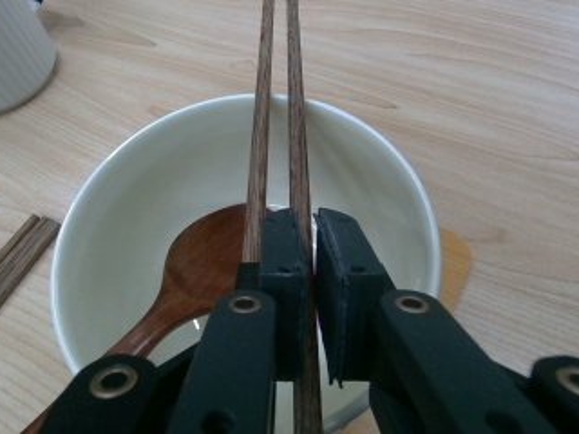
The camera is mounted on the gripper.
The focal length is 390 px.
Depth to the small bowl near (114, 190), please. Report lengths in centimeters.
Approximately 14 cm.
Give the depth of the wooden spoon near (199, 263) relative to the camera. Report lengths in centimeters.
Approximately 15 cm.
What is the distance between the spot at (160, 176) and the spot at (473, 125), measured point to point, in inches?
Approximately 7 in.
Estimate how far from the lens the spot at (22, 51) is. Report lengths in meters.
Approximately 0.24 m.
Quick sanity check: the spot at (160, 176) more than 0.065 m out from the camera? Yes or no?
Yes.
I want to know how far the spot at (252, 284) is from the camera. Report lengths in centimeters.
Approximately 8 cm.
